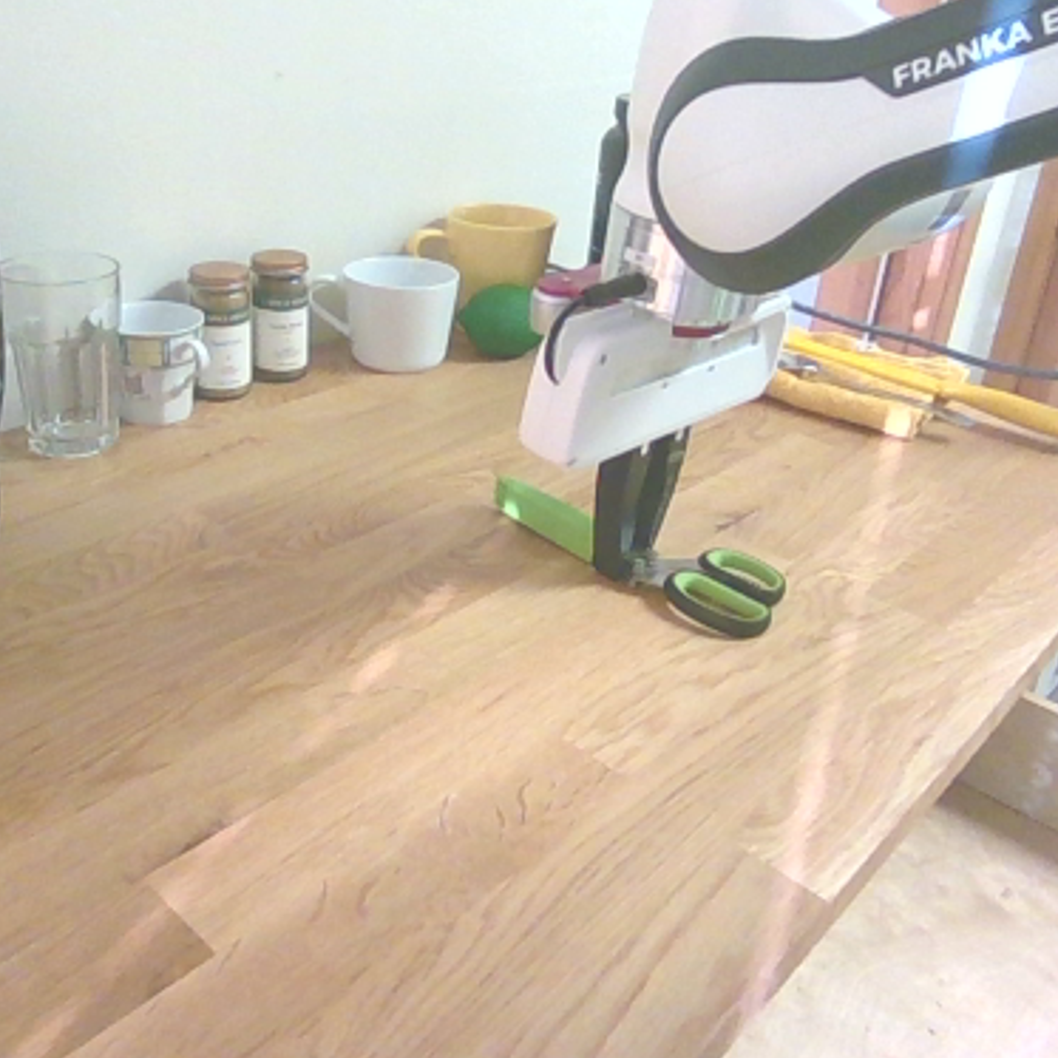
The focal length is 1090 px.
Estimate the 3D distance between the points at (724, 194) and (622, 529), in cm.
27.5
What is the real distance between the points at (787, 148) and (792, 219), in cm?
2.6
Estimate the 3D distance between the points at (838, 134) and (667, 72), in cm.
15.0
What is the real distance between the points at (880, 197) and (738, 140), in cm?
5.5
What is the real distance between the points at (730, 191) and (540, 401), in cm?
17.2
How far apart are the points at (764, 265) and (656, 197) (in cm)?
5.3
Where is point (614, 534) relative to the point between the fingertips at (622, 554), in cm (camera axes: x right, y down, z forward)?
-0.9, -1.4, -2.0
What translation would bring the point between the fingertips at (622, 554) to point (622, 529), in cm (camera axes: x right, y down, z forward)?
-0.6, -1.8, -2.8
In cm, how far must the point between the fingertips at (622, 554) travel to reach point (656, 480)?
5.7
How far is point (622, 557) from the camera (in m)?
0.664
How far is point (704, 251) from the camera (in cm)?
44.0
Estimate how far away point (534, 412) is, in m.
0.569
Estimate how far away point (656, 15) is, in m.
0.530
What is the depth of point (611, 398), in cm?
56.8
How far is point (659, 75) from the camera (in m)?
0.529
